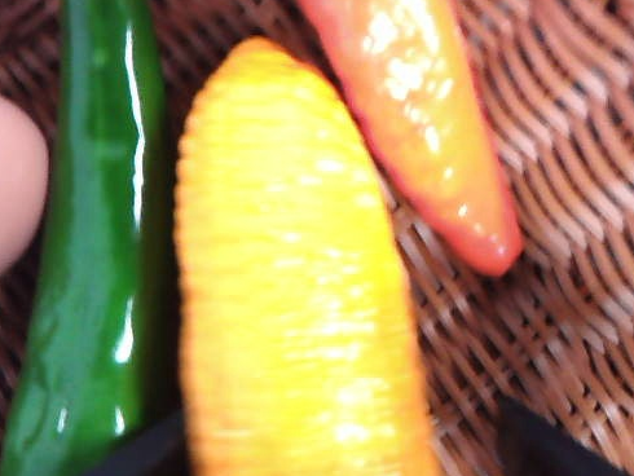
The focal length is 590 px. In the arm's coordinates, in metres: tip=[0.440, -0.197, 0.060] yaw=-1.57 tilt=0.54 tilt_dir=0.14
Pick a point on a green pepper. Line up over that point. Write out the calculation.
Green pepper: at (91, 250)
Spot straight below the gripper: (357, 416)
Gap right in the picture ≈ -0.053 m
Gap up in the picture ≈ 0.033 m
Picture right, in the arm's axes = (cos(yaw), sin(yaw)) = (cos(-1.57), sin(-1.57)) = (0.001, -1.000)
Picture up, in the arm's axes = (-sin(yaw), cos(yaw)) = (1.000, 0.001)
Move = gap right * picture right + gap up * picture up = -0.053 * (0.001, -1.000) + 0.033 * (1.000, 0.001) = (0.033, 0.053) m
Goal = tip + move = (0.440, -0.197) + (0.033, 0.053) = (0.473, -0.144) m
Distance to move = sqrt(0.033^2 + 0.053^2) = 0.062 m
Lined up before moving (within 0.02 m)? 0.062 >= 0.02, so no
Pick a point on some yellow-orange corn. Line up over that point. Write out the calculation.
Yellow-orange corn: at (298, 353)
Spot straight below the gripper: (357, 416)
Gap right in the picture ≈ -0.008 m
Gap up in the picture ≈ 0.012 m
Picture right, in the arm's axes = (cos(yaw), sin(yaw)) = (cos(-1.57), sin(-1.57)) = (0.001, -1.000)
Picture up, in the arm's axes = (-sin(yaw), cos(yaw)) = (1.000, 0.001)
Move = gap right * picture right + gap up * picture up = -0.008 * (0.001, -1.000) + 0.012 * (1.000, 0.001) = (0.012, 0.008) m
Goal = tip + move = (0.440, -0.197) + (0.012, 0.008) = (0.452, -0.189) m
Distance to move = sqrt(0.012^2 + 0.008^2) = 0.014 m
Lined up before moving (within 0.02 m)? 0.014 < 0.02, so yes
